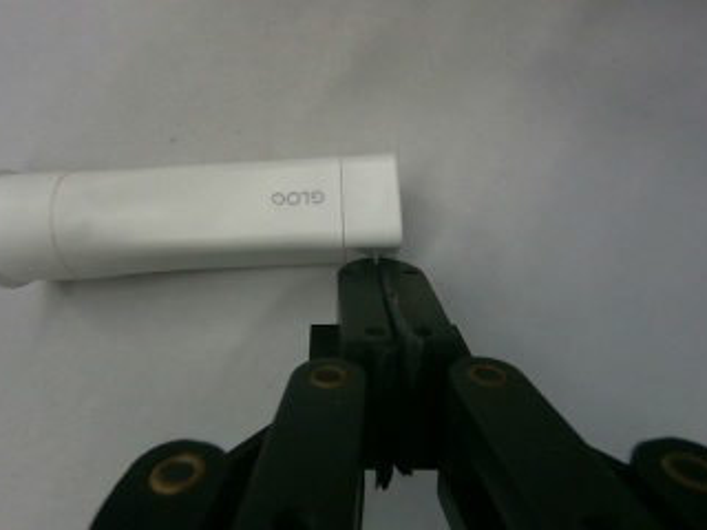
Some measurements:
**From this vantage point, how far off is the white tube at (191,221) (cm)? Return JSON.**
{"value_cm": 9.6}

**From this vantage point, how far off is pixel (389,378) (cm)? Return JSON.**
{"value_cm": 7.4}

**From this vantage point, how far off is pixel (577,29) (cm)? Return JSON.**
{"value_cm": 12.2}

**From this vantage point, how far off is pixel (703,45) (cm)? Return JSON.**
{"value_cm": 12.0}

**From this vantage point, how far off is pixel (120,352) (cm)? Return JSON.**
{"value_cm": 11.3}

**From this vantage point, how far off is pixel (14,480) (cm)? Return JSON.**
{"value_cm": 10.9}

